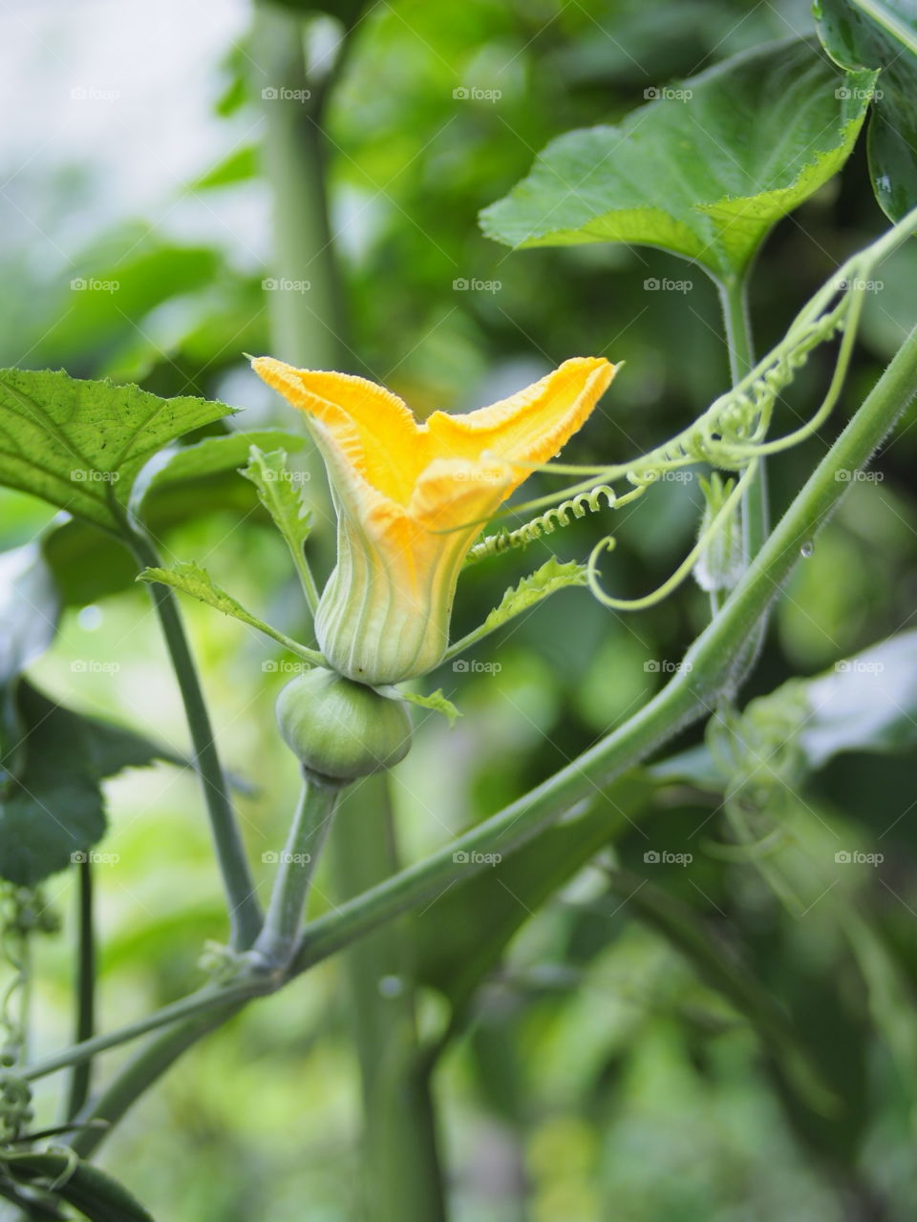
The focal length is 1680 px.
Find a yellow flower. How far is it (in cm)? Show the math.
Pixel: (418, 501)
Edge pixels: (326, 655), (577, 357)
Span in the image = √((577 - 326)² + (655 - 357)²) = 390 px
Actual span ≈ 8.4 cm
Depth = focal length · actual span / span in the image = 1680 · 8.4 / 390 = 36.2 cm
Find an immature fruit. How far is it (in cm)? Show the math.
Pixel: (341, 725)
Edge pixels: (278, 702), (407, 749)
Span in the image = √((407 - 278)² + (749 - 702)²) = 137 px
Actual span ≈ 3.1 cm
Depth = focal length · actual span / span in the image = 1680 · 3.1 / 137 = 38.0 cm
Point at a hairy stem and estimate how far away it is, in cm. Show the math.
Pixel: (736, 373)
Edge pixels: (734, 283), (758, 551)
Span in the image = √((758 - 734)² + (551 - 283)²) = 269 px
Actual span ≈ 7.0 cm
Depth = focal length · actual span / span in the image = 1680 · 7.0 / 269 = 43.7 cm
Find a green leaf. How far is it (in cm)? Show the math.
Pixel: (694, 161)
Edge pixels: (489, 235), (867, 99)
Span in the image = √((867 - 489)² + (235 - 99)²) = 402 px
Actual span ≈ 10.8 cm
Depth = focal length · actual span / span in the image = 1680 · 10.8 / 402 = 45.1 cm
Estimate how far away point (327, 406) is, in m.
0.353
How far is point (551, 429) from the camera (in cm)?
36.1
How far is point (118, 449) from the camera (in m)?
0.422
